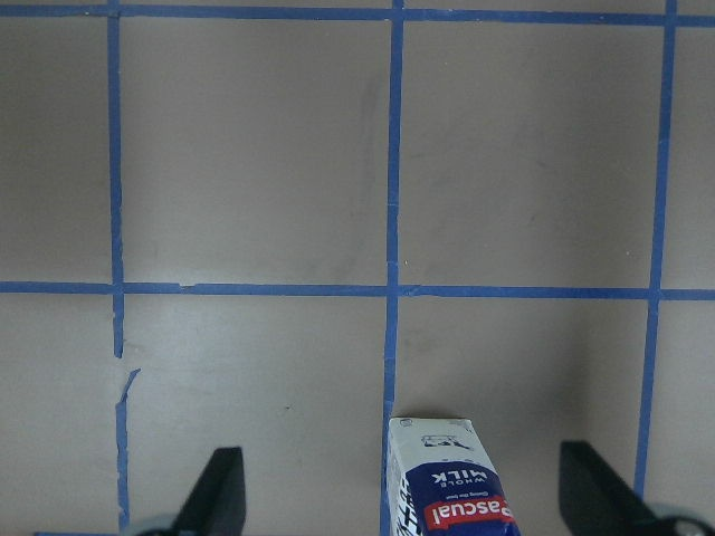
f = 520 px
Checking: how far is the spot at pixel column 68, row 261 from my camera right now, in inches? 18.2 in
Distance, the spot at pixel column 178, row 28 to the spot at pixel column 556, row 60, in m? 0.326 m
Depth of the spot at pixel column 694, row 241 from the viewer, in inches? 18.3 in
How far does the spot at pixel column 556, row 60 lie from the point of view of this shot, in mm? 448 mm
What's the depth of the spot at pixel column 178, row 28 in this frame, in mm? 442 mm
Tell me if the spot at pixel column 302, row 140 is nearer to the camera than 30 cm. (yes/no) no
